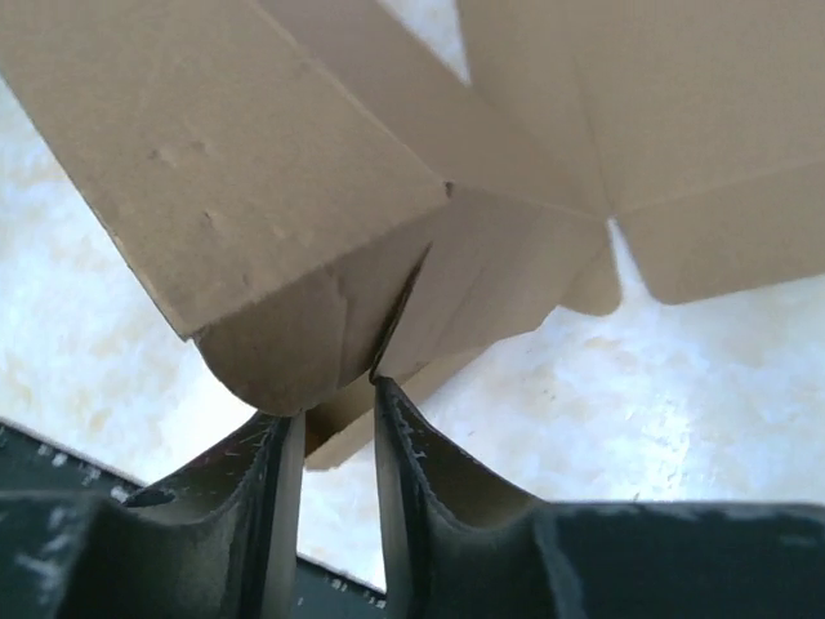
> Along the approach axis only, how far from the fingertips to the box near (x=709, y=108) in millimetres?
200 mm
> Exercise: find the lateral displacement from the fingertips to the box near (x=709, y=108). [millimetres]
Right 199 mm
